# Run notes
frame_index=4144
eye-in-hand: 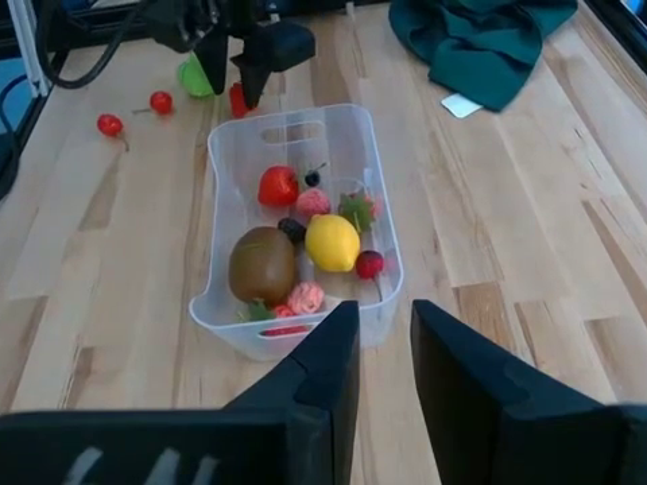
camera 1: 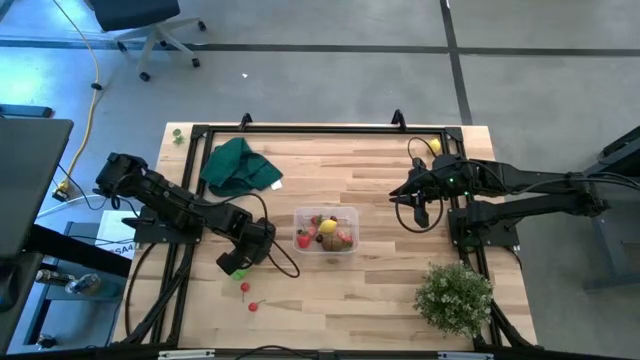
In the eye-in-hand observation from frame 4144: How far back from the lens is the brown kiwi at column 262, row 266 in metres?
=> 0.331
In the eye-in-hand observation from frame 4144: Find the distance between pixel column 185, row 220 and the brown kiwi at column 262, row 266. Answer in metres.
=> 0.143
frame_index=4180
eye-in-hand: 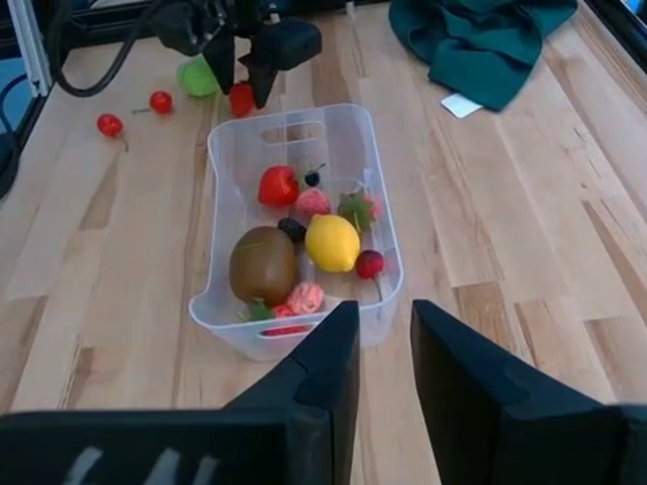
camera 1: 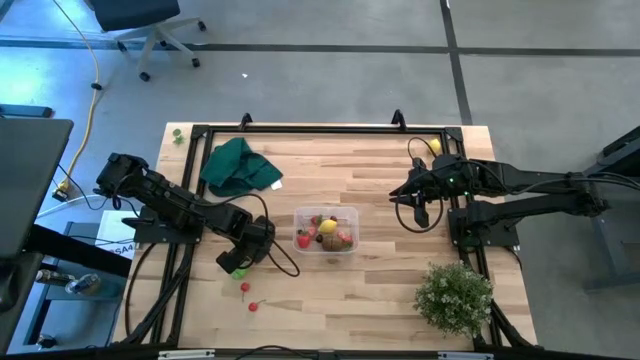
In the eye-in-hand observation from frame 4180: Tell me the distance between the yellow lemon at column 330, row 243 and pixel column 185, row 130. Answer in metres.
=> 0.275
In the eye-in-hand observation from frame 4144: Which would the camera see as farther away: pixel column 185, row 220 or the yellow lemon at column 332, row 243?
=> pixel column 185, row 220
